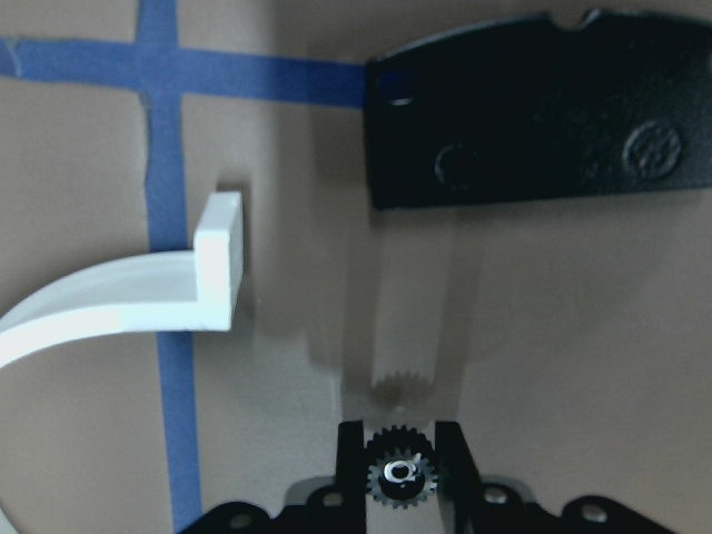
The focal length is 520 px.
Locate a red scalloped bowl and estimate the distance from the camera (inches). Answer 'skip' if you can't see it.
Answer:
skip
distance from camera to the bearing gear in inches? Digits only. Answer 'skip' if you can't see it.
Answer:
6.2
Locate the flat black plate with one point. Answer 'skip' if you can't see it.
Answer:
539,110
